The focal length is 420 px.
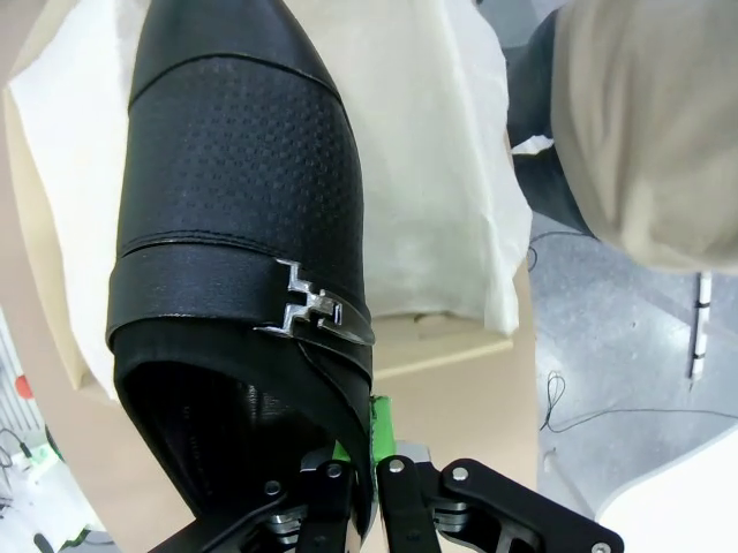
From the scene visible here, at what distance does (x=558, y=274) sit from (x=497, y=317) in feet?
3.751

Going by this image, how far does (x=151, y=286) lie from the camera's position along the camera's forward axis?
0.094m

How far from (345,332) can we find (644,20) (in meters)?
0.365

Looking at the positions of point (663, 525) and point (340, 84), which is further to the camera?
point (663, 525)

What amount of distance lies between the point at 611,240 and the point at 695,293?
1.319 meters

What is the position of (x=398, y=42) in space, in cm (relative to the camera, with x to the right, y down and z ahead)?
(2.7, -21.0, 32.4)

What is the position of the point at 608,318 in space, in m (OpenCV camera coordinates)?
(0.846, 0.119, 1.313)

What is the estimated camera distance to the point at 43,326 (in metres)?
0.386

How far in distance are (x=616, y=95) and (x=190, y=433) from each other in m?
0.414

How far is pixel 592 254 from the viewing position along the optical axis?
49.64 inches

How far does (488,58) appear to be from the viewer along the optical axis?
11.62 inches

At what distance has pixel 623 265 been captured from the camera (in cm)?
127.2

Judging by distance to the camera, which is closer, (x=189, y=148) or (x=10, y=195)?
(x=189, y=148)

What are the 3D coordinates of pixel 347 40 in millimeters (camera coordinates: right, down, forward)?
(-17, -212, 324)

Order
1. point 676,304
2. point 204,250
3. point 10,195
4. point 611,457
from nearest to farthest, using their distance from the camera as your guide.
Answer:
1. point 204,250
2. point 10,195
3. point 676,304
4. point 611,457

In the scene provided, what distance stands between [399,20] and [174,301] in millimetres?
334

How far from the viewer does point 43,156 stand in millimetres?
322

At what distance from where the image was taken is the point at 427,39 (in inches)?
9.16

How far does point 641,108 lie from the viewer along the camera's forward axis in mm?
292

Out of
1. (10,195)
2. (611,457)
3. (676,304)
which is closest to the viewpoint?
(10,195)

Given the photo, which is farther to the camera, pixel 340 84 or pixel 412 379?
pixel 412 379

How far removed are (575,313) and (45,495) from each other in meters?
1.500

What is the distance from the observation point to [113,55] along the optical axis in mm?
215
